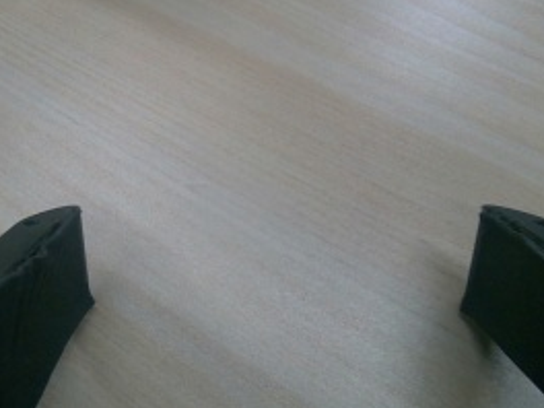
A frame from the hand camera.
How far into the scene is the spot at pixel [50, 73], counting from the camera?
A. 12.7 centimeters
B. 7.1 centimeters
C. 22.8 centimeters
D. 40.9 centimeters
A. 12.7 centimeters
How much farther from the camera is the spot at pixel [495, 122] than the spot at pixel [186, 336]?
3.3 centimeters
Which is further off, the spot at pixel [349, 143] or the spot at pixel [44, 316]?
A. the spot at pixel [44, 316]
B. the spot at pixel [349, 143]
B. the spot at pixel [349, 143]
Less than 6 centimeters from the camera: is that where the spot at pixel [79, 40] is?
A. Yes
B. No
B. No
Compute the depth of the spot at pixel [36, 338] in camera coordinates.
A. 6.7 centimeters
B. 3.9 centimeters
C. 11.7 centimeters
A. 6.7 centimeters
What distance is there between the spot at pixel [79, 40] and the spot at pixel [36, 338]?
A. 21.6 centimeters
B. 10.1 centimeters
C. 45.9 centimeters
B. 10.1 centimeters
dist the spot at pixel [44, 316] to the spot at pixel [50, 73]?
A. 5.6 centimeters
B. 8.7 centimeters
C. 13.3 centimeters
B. 8.7 centimeters
